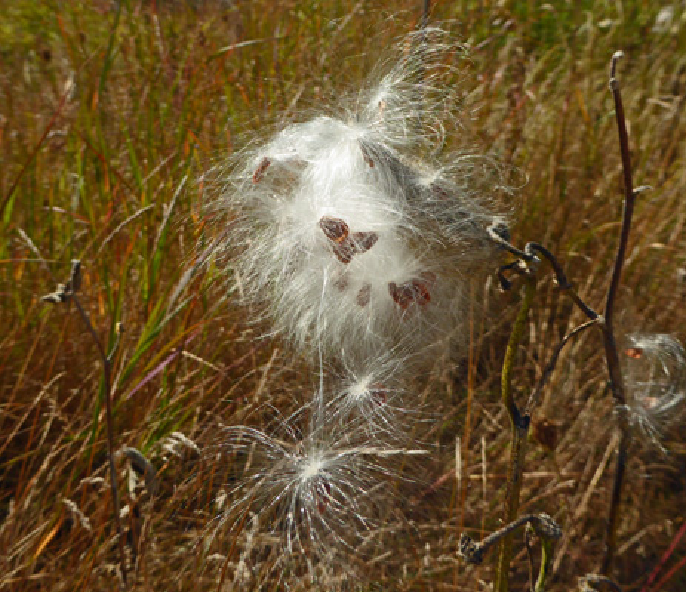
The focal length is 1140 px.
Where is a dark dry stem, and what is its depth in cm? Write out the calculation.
Location: (606, 323)
Edge pixels: (606, 572), (620, 52)
Apparent size = √((620 - 606)² + (572 - 52)²) = 520 px
Actual size ≈ 14.5 cm
Distance = focal length × actual size / apparent size = 1140 × 14.5 / 520 = 31.8 cm
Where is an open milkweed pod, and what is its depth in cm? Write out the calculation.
Location: (365, 213)
Edge pixels: (302, 350), (445, 36)
Apparent size = √((445 - 302)² + (350 - 36)²) = 345 px
Actual size ≈ 9.3 cm
Distance = focal length × actual size / apparent size = 1140 × 9.3 / 345 = 30.7 cm
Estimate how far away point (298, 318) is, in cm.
32.0
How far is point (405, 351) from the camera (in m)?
0.31
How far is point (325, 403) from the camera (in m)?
0.33
